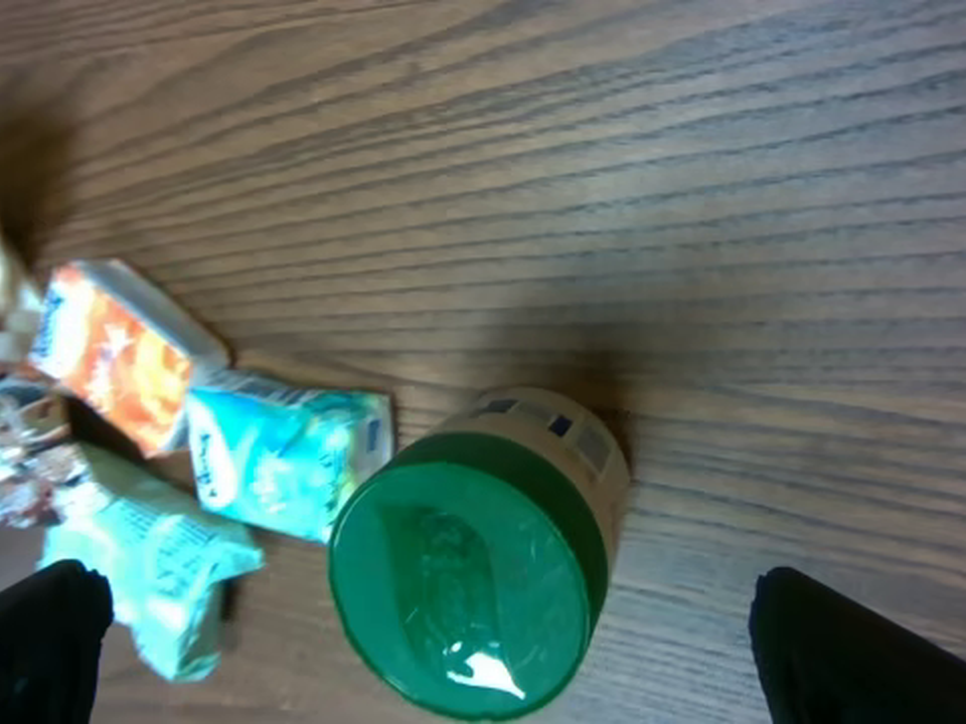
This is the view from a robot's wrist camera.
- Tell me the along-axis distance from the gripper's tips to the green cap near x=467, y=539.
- 1.7 in
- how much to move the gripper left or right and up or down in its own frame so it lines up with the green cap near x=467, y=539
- right: 0.2 in, then down: 1.0 in
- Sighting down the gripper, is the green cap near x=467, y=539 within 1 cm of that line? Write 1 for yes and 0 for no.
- 0
